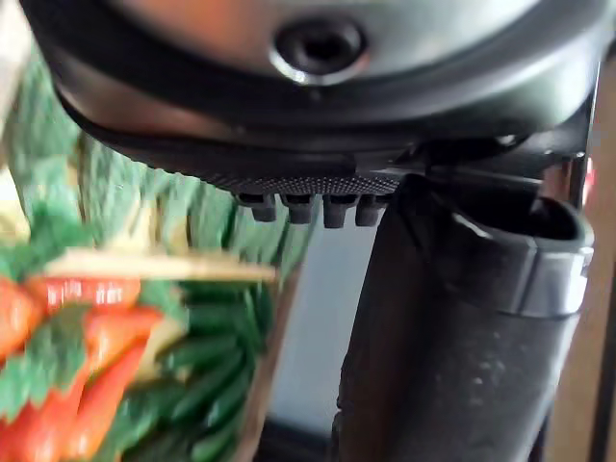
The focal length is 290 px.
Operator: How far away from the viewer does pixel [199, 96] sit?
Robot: 0.048 m.
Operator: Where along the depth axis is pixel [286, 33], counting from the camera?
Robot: 0.042 m.
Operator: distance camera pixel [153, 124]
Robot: 0.053 m.
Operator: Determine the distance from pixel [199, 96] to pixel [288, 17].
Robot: 0.019 m.
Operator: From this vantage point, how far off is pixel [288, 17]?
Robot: 0.039 m.
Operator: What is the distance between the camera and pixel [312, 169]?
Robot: 0.063 m.
